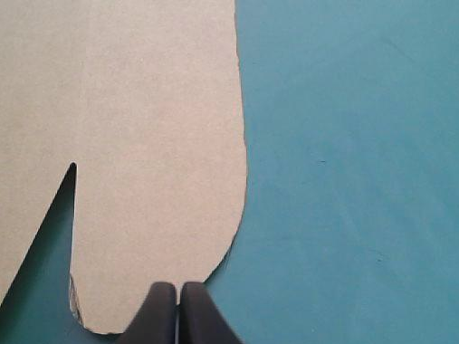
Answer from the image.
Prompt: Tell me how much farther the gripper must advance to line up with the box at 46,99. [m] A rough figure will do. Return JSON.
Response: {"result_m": 0.18}

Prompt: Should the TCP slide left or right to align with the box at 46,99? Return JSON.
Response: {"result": "left"}

